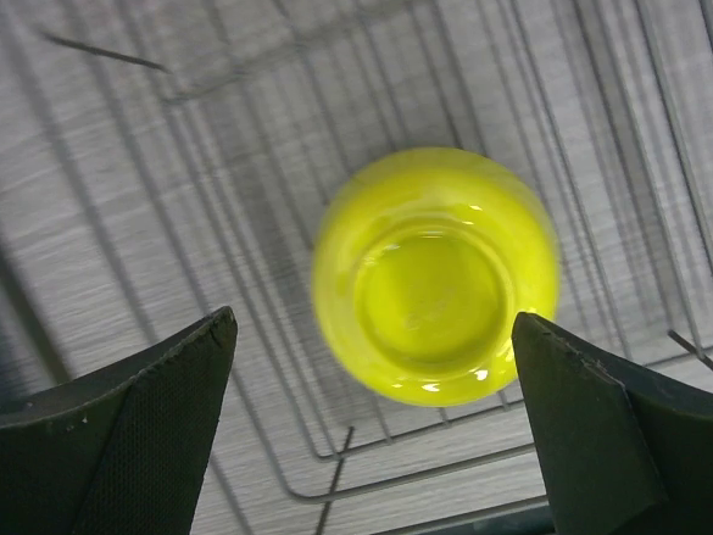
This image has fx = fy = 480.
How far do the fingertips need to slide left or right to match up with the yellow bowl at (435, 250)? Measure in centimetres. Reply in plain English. 2.0 centimeters to the right to line up with the yellow bowl.
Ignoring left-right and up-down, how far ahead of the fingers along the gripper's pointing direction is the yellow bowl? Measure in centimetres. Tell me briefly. 2.9 centimeters or so.
